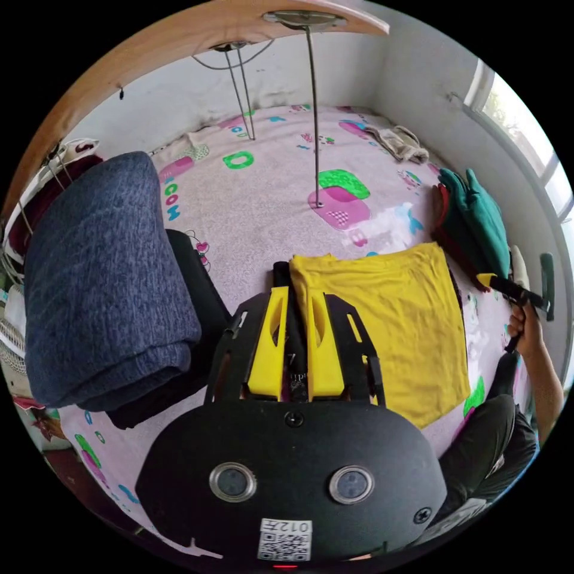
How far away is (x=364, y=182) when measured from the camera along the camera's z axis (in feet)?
1.408

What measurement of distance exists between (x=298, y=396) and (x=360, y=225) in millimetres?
389

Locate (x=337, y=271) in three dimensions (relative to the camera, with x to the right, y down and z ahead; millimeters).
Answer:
(85, -35, 284)

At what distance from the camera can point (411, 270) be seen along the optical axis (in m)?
0.322

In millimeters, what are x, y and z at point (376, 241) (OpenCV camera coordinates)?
(209, -119, 359)

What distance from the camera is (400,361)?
10.01 inches

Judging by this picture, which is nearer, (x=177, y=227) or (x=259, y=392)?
(x=259, y=392)

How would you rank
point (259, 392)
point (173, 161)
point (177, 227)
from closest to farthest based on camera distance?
point (259, 392) → point (177, 227) → point (173, 161)

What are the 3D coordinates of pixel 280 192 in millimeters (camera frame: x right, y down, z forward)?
(-20, -247, 380)

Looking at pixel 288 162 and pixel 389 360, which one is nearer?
pixel 389 360

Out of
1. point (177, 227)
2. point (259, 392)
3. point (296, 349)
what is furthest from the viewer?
point (177, 227)

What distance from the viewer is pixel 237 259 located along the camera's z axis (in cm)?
31.9

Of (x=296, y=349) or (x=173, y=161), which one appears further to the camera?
(x=173, y=161)

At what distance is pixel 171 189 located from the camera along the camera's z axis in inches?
14.70

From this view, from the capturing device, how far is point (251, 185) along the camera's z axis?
384 millimetres

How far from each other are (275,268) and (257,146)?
492 mm

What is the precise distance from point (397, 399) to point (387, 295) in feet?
0.651

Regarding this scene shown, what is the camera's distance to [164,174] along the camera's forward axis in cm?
39.8

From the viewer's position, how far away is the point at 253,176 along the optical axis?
0.396 meters

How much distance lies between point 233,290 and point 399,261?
14.09 inches

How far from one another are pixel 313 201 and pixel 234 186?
21.0cm

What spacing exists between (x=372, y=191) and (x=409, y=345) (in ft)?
1.422

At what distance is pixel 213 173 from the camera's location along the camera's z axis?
1.298 feet
